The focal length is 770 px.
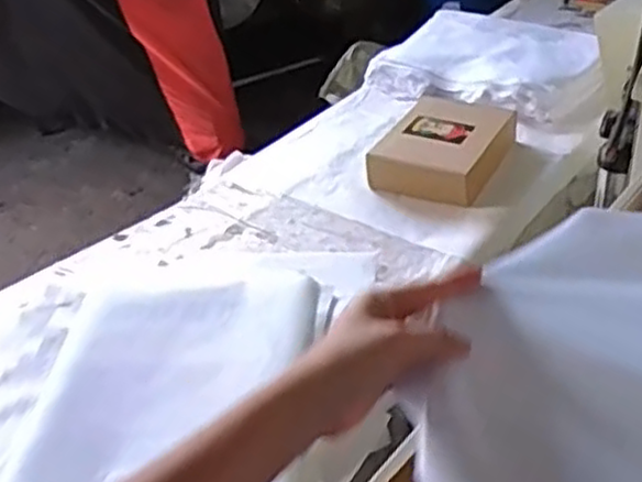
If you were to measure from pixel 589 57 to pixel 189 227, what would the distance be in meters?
0.96

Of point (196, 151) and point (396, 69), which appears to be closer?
point (396, 69)

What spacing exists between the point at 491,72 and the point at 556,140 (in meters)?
0.24

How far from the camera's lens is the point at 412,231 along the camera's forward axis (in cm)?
135.2

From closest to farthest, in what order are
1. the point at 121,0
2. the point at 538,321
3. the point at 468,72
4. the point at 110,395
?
the point at 538,321 → the point at 110,395 → the point at 468,72 → the point at 121,0

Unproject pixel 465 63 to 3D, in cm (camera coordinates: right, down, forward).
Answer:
(33.4, -41.3, 174.0)

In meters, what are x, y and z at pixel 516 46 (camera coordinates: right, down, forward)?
(0.467, -0.466, 1.778)

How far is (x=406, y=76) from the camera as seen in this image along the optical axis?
1790 millimetres

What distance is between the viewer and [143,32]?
107.00 inches

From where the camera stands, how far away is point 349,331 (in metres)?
0.48

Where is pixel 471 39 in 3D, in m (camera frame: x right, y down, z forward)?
(0.371, -0.502, 1.854)

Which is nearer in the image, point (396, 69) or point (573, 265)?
point (573, 265)

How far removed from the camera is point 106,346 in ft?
3.41

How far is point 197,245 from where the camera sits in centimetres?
137.3

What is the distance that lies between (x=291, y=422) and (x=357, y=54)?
2.03 m

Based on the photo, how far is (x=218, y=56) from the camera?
278.2 centimetres

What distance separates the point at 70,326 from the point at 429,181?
0.63 metres

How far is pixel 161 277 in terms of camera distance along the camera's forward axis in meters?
1.21

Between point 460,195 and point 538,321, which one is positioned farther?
point 460,195

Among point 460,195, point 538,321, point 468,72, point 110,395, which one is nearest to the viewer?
point 538,321

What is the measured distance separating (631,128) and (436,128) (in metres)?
0.43

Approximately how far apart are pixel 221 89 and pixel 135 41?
1.078ft

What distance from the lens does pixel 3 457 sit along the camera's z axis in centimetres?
95.5
